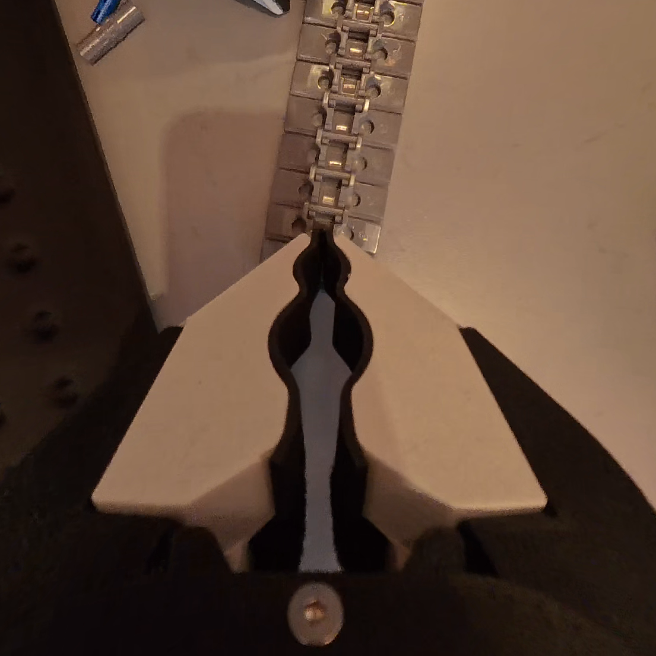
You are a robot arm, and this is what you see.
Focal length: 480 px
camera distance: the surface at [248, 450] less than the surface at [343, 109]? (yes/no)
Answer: yes
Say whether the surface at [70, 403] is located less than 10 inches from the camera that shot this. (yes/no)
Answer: yes
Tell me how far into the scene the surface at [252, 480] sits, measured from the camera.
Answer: 2.8 inches
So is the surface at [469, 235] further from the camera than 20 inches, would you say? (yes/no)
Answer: no
